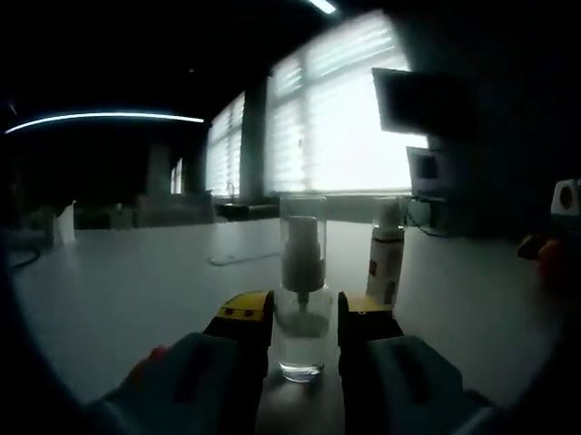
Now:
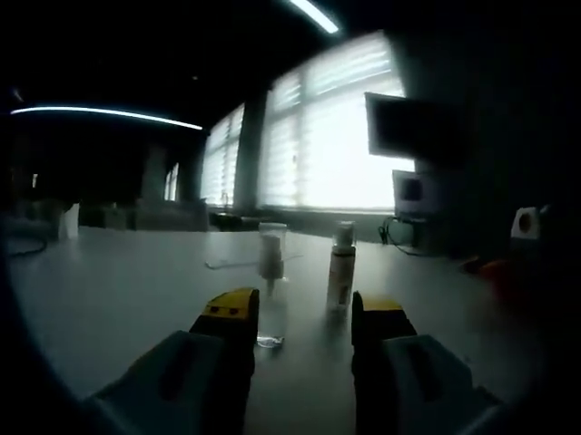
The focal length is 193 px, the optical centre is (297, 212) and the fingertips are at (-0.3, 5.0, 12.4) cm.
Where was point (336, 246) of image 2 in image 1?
[375, 228]
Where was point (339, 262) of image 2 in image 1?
[384, 249]
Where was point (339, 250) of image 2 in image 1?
[382, 234]
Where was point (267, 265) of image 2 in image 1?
[295, 263]
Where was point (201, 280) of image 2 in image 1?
[210, 277]
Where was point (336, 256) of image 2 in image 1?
[378, 242]
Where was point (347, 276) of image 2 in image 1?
[394, 268]
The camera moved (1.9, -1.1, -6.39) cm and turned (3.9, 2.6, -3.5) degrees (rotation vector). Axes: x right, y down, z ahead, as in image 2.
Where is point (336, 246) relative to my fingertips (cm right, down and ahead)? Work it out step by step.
In image 1: (375, 228)
Lens distortion: too large to triangulate
Estimated depth: about 23.6 cm
Right of the camera: about 4.9 cm
Down from the camera: about 4.3 cm
From the fingertips = (right, down, depth) - fingertips = (4.9, 4.3, 23.6) - (-0.3, 5.0, 12.4) = (5.2, -0.7, 11.2) cm
Would the fingertips close on that exact spot? no
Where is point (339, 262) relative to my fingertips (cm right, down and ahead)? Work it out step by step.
In image 1: (384, 249)
Lens distortion: too large to triangulate
Estimated depth: about 22.8 cm
Right of the camera: about 5.3 cm
Down from the camera: about 6.1 cm
From the fingertips = (right, down, depth) - fingertips = (5.3, 6.1, 22.8) - (-0.3, 5.0, 12.4) = (5.6, 1.1, 10.4) cm
Would the fingertips close on that exact spot? no
